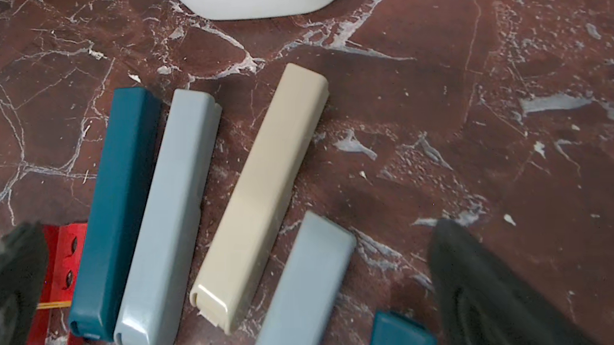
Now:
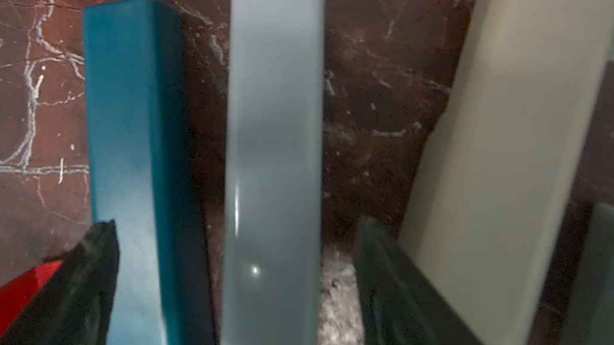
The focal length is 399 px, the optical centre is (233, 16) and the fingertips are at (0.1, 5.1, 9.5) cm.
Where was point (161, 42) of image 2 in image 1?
[144, 111]
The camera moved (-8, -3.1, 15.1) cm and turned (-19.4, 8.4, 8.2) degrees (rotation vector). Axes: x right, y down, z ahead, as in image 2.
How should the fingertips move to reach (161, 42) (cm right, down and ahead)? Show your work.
Same point in image 1: (144, 111)
Lens distortion: small
Without the rotation = (144, 111) rotated by (19.4, -8.4, -8.2) degrees = (88, -9)
Parallax in x = 88 - 161 = -73 px
Pixels from centre = 88 - 233 = -145 px
Depth = (focal length * move right - pixels from centre * move ahead) / parallax = (399 * (-8) - (-145) * 15.1) / (-73) = (-3192 - (-2189.5)) / (-73) = -1002.5 / (-73) = 13.7 cm
Right of the camera = (x - centre x) * depth / focal length = (161 - 233) * 13.7 / 399 = -2.5 cm
Down from the camera = (y - centre y) * depth / focal length = (42 - 16) * 13.7 / 399 = 0.9 cm
From the fingertips = (right, down, depth) - fingertips = (-2.5, 0.9, 13.7) - (0.1, 5.1, 9.5) = (-2.6, -4.2, 4.2) cm
Between the fingers? no
